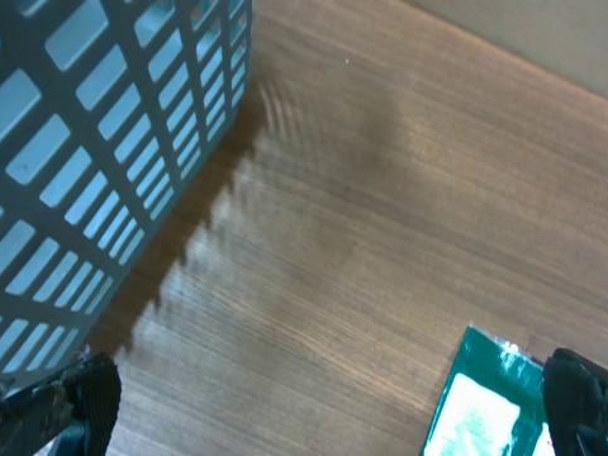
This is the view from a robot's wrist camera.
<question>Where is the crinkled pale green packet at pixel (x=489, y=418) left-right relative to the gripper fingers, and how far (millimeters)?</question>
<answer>117 mm right</answer>
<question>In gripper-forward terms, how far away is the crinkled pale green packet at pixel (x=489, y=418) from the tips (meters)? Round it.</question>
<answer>approximately 0.14 m</answer>
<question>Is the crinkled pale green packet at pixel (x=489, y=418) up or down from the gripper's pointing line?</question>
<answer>down</answer>
